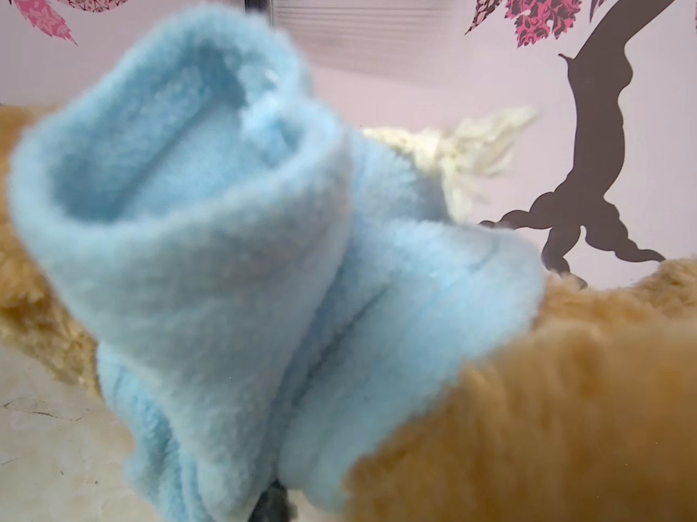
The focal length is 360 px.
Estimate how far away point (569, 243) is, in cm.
50.1
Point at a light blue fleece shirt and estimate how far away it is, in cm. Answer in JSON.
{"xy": [335, 287], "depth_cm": 6.5}
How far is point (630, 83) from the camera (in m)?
0.416
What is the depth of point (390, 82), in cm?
58.6
